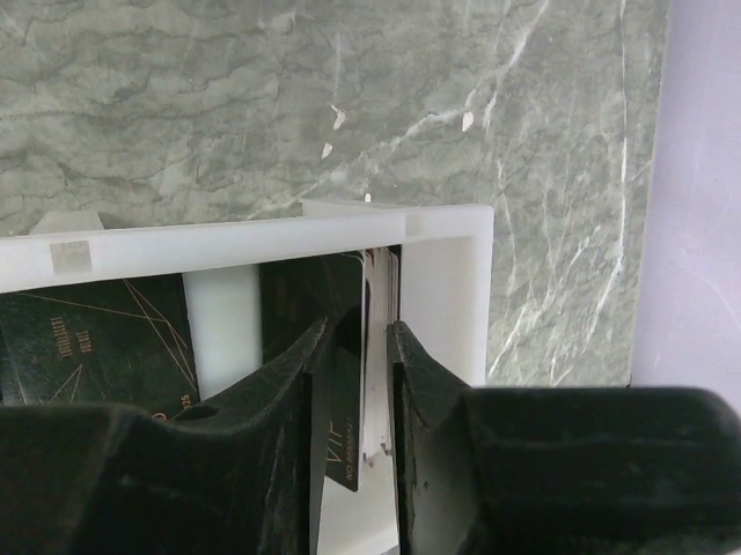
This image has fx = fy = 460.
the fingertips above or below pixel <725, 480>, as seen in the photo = above
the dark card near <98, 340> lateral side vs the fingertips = left
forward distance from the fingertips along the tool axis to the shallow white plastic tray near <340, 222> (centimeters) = 0.6
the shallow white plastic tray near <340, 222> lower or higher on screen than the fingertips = higher
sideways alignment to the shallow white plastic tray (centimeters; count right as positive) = -0.7
